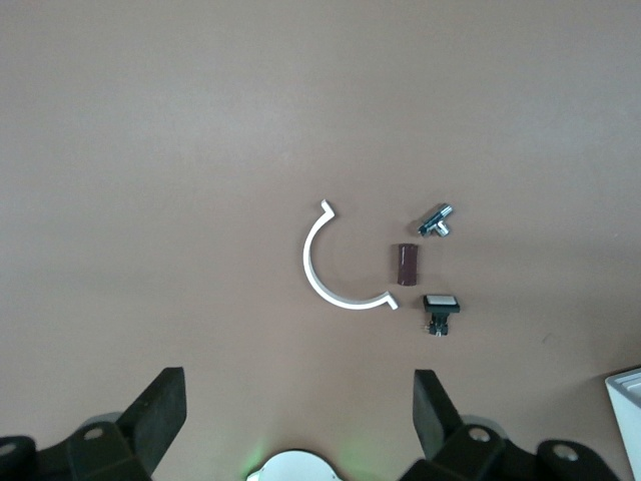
depth at the spot at (436, 202)	58.6cm
3D distance between the spot at (602, 104) and the spot at (318, 333)	53.6cm
the spot at (561, 426) camera distance	63.6cm
distance from camera to the spot at (318, 333)	64.0cm
